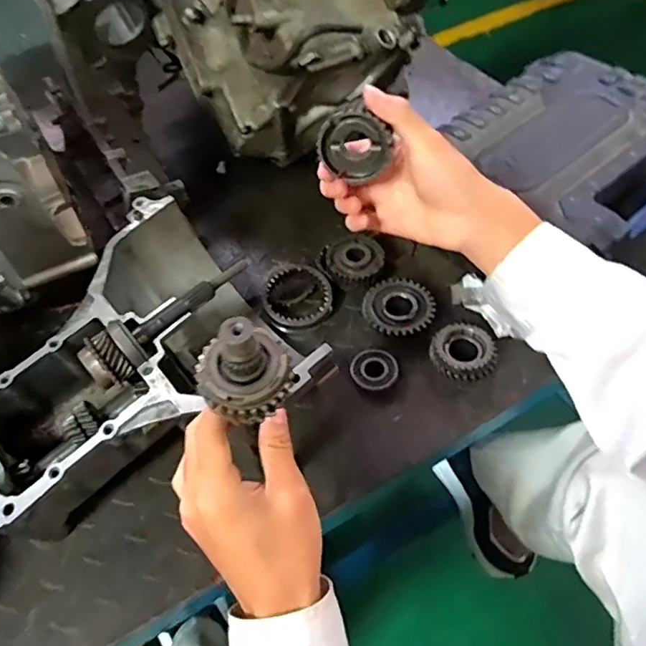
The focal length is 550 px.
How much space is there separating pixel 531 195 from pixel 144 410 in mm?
483

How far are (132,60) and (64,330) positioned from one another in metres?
0.396

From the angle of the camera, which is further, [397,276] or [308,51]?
[397,276]

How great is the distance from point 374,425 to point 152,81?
0.766m

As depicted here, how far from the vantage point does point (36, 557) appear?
500 mm

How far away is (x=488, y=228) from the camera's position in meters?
0.429

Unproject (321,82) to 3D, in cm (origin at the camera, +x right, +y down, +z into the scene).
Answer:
(-0.3, -28.2, 62.7)

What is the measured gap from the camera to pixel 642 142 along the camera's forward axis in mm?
658

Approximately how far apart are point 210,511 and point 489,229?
0.289 m

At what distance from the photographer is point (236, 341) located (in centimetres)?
28.7

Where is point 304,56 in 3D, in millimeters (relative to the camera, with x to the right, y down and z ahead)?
(-21, -284, 569)

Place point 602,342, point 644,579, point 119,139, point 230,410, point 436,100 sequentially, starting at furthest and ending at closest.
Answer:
point 436,100 → point 119,139 → point 644,579 → point 602,342 → point 230,410

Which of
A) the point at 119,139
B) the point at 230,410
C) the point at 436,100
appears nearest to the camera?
the point at 230,410

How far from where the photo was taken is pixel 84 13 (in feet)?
1.997

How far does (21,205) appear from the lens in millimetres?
521

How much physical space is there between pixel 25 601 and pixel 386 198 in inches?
18.66

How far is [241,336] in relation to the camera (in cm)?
28.8

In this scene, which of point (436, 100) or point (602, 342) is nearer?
point (602, 342)

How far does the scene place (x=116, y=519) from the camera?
0.523m

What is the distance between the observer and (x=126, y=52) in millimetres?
684

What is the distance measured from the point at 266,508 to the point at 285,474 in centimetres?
2.4

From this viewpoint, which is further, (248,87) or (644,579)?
(248,87)

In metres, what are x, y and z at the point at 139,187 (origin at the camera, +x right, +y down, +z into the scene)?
(-0.217, -0.160, 0.625)
